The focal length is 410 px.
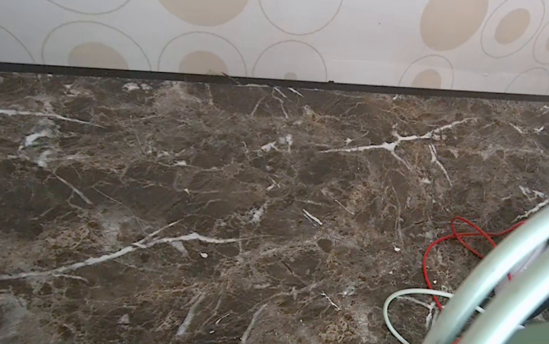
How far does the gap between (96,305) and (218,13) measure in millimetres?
331

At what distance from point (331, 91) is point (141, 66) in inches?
9.02

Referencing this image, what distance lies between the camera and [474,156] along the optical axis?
0.561 metres

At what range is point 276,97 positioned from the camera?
0.565 metres

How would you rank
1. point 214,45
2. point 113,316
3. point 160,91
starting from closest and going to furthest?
point 113,316 → point 160,91 → point 214,45

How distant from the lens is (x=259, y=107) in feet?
1.809

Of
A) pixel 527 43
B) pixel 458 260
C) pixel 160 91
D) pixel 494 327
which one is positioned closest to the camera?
pixel 494 327

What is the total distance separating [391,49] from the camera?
0.610 m

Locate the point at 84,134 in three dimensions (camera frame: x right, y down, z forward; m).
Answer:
(-0.179, -0.029, 0.492)

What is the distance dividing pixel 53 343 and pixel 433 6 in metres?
0.555

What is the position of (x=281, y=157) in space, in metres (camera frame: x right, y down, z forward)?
(0.013, -0.014, 0.509)

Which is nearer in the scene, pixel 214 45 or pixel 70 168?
pixel 70 168

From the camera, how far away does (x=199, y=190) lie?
0.469m

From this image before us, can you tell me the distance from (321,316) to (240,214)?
135 millimetres

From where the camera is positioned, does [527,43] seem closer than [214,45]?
No

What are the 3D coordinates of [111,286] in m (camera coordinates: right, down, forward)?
(-0.135, 0.096, 0.401)

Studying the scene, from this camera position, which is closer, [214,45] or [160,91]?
[160,91]

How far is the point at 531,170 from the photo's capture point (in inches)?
22.14

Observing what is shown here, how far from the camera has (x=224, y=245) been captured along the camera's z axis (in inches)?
17.11

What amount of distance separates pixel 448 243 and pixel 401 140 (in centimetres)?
15.6

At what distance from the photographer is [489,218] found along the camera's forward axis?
0.497 meters

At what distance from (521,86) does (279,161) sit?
50.2 cm

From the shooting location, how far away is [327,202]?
480 mm
